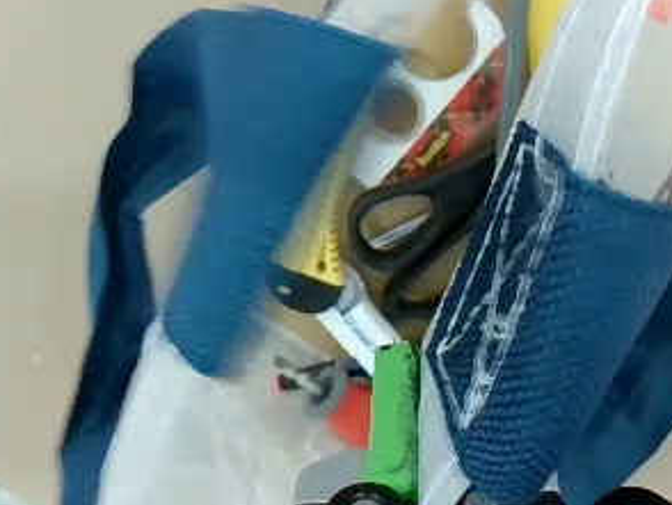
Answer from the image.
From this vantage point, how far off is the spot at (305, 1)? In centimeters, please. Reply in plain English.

The distance from the camera to the spot at (305, 1) is 35.3 cm.

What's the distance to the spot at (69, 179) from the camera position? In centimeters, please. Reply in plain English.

The image puts the spot at (69, 179) at a depth of 41.1 cm.

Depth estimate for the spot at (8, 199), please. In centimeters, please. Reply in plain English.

Seen from the camera, the spot at (8, 199) lies at a depth of 42.6 cm.

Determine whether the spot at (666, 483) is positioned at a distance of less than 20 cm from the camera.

no

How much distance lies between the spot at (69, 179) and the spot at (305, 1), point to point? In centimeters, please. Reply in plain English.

The spot at (305, 1) lies at a distance from the spot at (69, 179) of about 15.6 cm.

